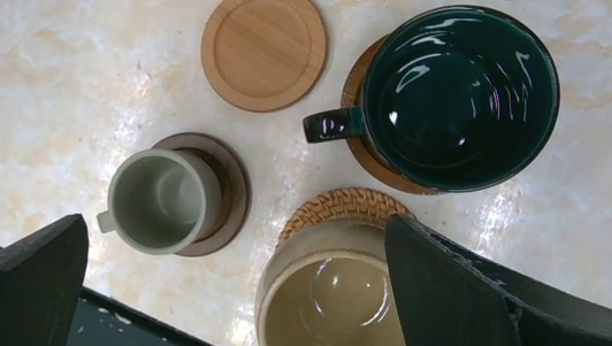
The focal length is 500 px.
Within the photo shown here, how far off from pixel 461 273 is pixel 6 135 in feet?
1.298

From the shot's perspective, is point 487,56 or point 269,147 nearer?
point 487,56

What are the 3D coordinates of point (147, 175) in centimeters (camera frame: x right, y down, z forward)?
(-10.8, 0.2, 32.8)

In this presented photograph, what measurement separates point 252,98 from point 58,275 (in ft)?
0.795

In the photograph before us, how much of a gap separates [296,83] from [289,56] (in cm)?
1.9

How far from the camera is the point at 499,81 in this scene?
0.287m

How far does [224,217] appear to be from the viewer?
34.8cm

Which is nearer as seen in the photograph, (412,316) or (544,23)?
(412,316)

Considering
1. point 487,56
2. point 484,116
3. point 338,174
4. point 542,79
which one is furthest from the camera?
point 338,174

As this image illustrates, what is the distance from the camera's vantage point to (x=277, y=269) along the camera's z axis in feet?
0.855

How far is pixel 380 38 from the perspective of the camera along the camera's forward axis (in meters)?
0.338

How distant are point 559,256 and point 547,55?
0.148 meters

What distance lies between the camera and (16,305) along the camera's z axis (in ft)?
0.314

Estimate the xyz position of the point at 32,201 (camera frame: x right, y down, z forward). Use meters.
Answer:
(-0.221, 0.024, 0.380)

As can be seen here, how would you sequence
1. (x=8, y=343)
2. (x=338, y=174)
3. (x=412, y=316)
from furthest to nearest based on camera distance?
(x=338, y=174) > (x=412, y=316) > (x=8, y=343)

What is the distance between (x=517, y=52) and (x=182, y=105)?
0.726ft

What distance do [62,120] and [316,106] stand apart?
0.201 metres

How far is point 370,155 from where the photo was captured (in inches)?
13.12

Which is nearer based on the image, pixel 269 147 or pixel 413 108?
pixel 413 108

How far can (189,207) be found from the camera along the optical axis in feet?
1.154

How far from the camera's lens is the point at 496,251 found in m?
0.334

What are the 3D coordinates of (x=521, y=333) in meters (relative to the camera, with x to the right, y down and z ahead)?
(0.033, 0.025, 0.082)

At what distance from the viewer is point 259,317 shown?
10.10 inches
